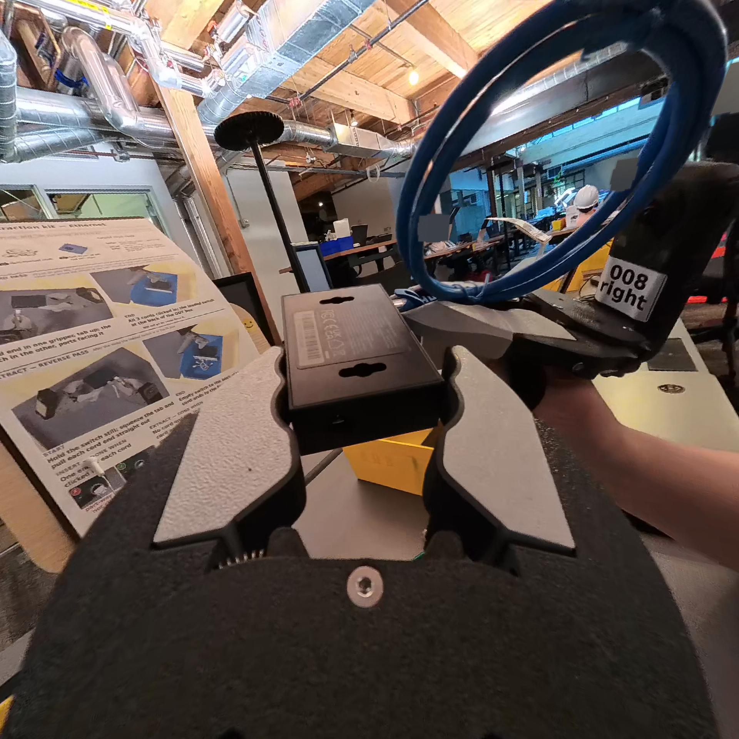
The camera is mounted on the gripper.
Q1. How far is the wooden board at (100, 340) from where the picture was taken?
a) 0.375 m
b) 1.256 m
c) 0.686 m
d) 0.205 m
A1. a

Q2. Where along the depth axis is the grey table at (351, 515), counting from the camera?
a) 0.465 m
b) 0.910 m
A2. a

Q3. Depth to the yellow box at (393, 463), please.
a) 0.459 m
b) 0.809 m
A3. a

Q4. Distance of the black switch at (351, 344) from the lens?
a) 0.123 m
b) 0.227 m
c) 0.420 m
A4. a

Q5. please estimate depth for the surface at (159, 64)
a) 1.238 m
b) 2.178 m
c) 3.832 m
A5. b

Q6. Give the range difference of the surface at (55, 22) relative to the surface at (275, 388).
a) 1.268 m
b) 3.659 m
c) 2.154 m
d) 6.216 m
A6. c

